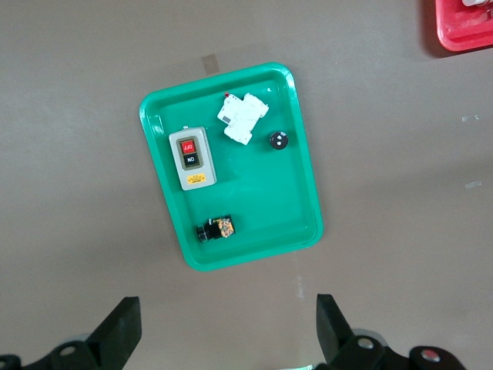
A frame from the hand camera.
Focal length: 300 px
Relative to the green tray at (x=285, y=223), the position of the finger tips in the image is lower.
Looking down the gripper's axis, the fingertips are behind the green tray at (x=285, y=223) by 40.6 cm.
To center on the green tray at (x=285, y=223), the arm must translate right.
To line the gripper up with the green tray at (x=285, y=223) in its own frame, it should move 7.9 cm to the right and 4.1 cm down.
